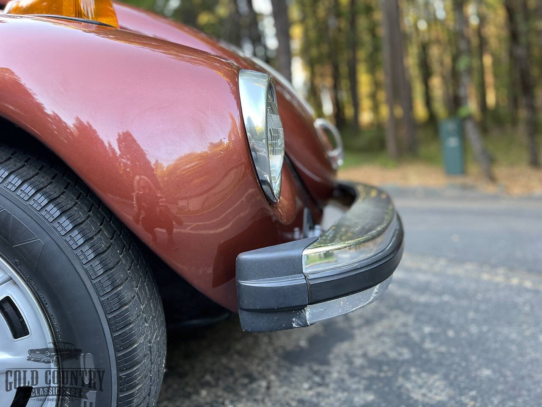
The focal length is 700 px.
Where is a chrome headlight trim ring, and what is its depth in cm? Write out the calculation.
Pixel: (263, 129)
Endpoints: (253, 71), (276, 202)
Size in pixels = sqrt((276 - 253)**2 + (202 - 71)**2) = 133 px
Physical size ~ 20.0 cm
Distance = focal length * physical size / size in pixels = 700 * 20.0 / 133 = 105.3 cm
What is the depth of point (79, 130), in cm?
96.7
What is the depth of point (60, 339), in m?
0.97
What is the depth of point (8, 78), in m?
0.97
